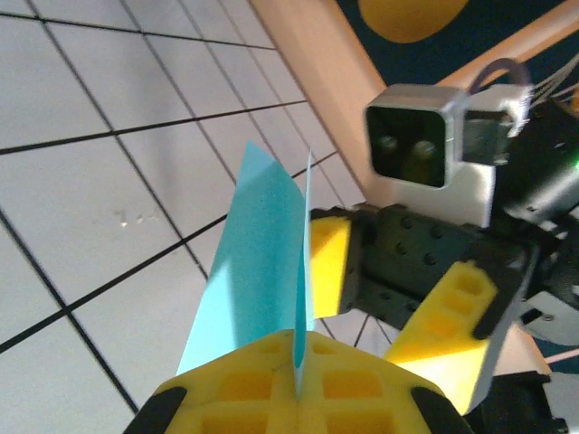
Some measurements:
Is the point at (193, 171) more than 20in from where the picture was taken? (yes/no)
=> no
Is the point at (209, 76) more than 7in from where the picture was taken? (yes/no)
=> yes
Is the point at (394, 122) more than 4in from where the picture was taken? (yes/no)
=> yes
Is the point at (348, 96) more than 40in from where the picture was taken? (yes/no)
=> no
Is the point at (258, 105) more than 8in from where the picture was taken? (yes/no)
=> yes
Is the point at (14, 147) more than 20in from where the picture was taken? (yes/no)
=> no
